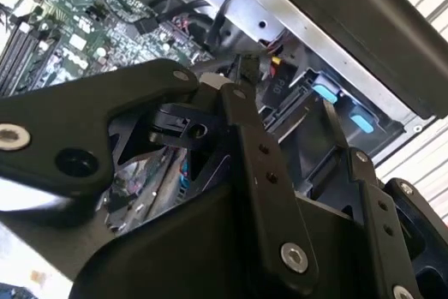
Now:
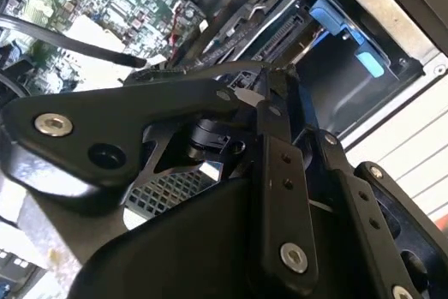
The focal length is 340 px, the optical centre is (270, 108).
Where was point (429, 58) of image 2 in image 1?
[408, 120]
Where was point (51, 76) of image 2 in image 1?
hidden
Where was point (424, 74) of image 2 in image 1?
[405, 131]
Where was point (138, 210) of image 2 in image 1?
hidden
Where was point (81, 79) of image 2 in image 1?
hidden
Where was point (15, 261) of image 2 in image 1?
hidden
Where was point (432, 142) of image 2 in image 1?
[426, 162]
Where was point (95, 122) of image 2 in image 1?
on the gripper
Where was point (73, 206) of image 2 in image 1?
on the gripper
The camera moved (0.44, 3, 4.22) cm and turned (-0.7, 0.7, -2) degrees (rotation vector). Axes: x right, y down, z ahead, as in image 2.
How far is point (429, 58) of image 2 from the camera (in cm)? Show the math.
In image 1: (408, 120)
Lens distortion: small
Without the rotation = (408, 120) rotated by (0.7, -0.7, 2) degrees = (403, 121)
Disparity in y = 121 − 58 = 63 px
Pixels from centre = 121 − 108 = 13 px
Depth = (focal length × move down − pixels from centre × move ahead) / disparity = (340 × 3 − 13 × 4.22) / 63 = (1020 − 54.86) / 63 = 965.14 / 63 = 15.3 cm
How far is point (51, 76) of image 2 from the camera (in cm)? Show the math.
In image 1: hidden, so can't triangulate
Depth ≈ 32.4 cm
